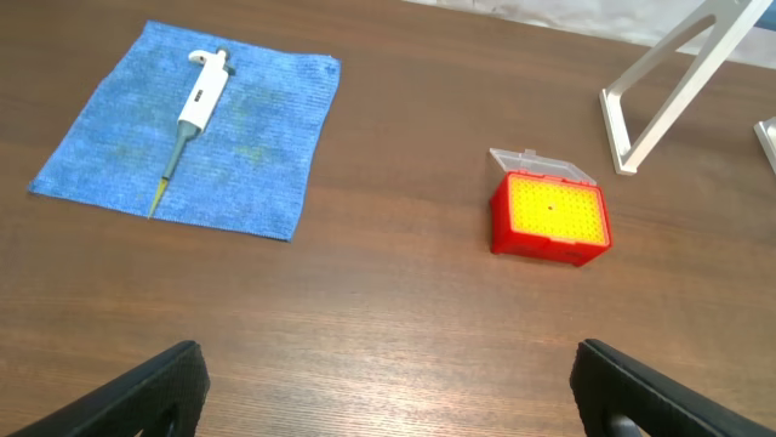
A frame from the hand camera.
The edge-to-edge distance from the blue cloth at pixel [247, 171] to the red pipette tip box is 23.0 cm.
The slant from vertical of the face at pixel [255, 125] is 89°.
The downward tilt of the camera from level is 60°.
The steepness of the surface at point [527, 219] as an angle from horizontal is 3°.
